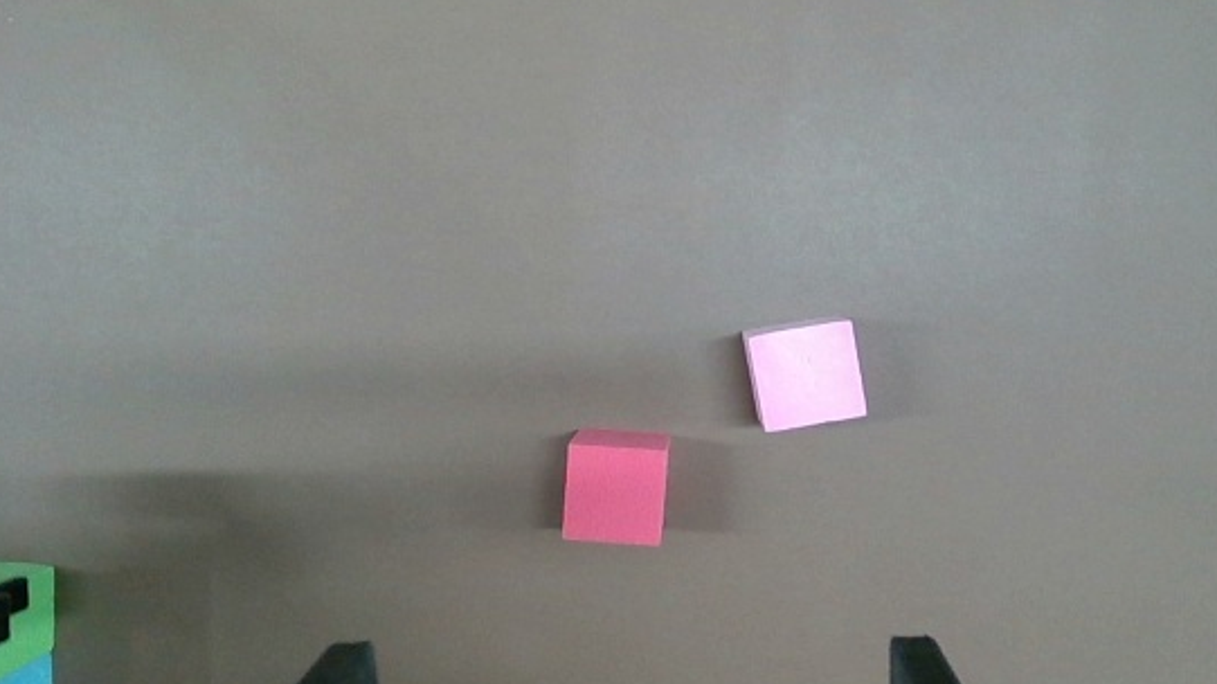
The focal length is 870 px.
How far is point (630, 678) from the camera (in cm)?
59.5
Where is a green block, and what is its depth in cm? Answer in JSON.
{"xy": [30, 628], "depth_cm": 57.8}
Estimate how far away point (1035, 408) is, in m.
0.58
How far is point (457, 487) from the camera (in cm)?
58.8
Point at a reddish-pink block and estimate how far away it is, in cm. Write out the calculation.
Pixel: (615, 489)
Endpoints: (612, 543), (619, 433)
Apparent span = √((619 − 612)² + (543 − 433)²) = 110 px
True span ≈ 6.7 cm
Distance = focal length × true span ÷ apparent span = 870 × 6.7 ÷ 110 = 53.0 cm
